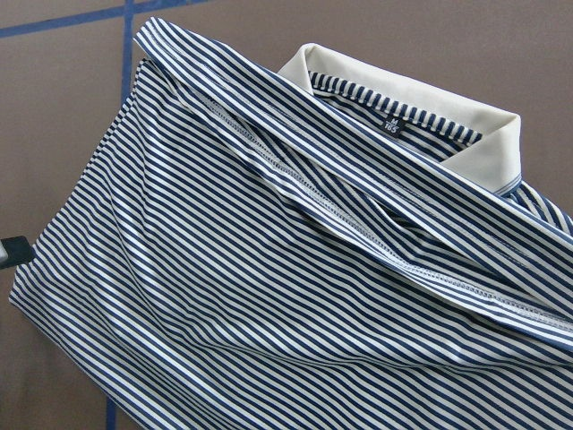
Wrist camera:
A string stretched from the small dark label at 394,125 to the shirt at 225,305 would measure 0.177 m.
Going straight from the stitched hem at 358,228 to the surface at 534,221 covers 0.105 m.
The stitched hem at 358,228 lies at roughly 0.275 m from the camera.
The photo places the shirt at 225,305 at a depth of 0.305 m.
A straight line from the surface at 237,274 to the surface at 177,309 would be 0.057 m long.
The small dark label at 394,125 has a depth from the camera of 0.288 m.
